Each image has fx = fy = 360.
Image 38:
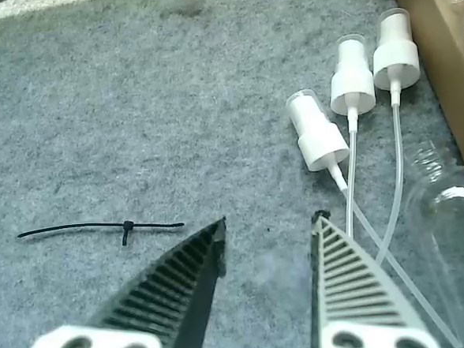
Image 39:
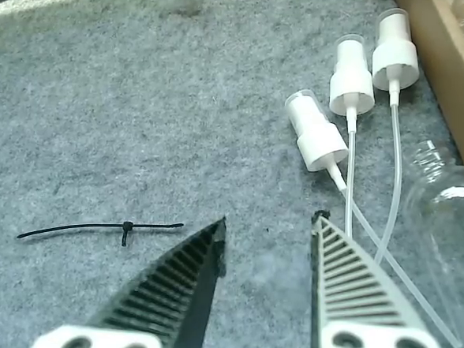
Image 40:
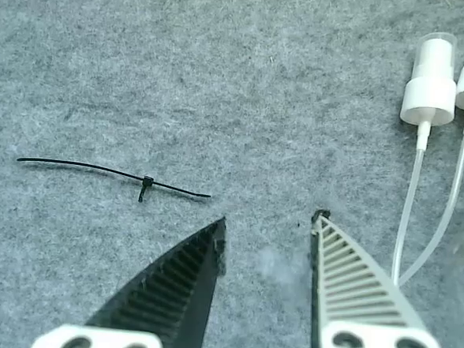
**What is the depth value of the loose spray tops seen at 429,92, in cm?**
16.4

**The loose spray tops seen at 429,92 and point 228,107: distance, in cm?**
9.8

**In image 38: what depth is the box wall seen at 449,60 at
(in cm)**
16.7

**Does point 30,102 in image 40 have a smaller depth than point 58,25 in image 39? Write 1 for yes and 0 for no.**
1

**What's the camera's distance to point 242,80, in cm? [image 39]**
22.5

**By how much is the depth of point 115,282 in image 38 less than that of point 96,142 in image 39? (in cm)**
3.5

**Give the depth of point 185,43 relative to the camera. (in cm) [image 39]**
24.7

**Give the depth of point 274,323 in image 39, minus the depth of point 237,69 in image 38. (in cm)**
-5.4

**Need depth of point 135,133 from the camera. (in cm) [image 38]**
23.3

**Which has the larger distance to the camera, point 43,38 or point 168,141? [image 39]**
point 43,38

